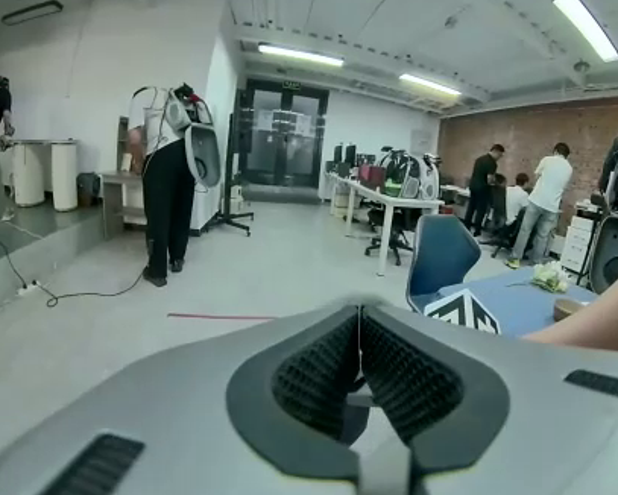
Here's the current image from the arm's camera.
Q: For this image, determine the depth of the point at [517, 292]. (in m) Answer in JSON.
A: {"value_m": 0.64}
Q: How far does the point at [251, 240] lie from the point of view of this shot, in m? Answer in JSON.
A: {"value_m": 2.91}
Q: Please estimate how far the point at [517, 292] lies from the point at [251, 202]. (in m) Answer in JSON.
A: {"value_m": 4.71}
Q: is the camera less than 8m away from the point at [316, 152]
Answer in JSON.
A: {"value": true}
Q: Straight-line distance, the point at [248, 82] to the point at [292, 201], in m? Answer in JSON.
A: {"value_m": 2.96}
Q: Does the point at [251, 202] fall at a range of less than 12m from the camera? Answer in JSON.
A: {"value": true}
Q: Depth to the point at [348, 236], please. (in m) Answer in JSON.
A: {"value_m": 3.33}
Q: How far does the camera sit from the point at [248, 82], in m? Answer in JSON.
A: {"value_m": 4.41}
